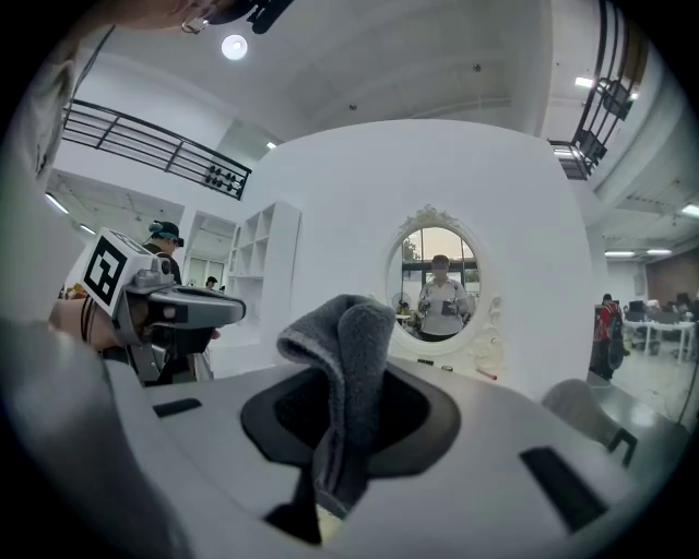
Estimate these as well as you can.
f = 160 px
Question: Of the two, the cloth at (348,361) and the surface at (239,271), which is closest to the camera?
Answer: The cloth at (348,361), I think.

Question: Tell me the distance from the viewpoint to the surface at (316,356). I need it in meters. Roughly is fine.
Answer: About 0.08 meters from the camera.

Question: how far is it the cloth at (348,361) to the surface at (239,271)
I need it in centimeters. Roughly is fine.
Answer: Approximately 188 centimeters.

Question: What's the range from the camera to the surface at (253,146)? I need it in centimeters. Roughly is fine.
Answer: 298 centimeters.

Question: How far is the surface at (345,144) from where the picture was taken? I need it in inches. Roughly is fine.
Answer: Around 49 inches.

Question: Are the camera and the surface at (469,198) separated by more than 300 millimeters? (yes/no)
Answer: Yes.

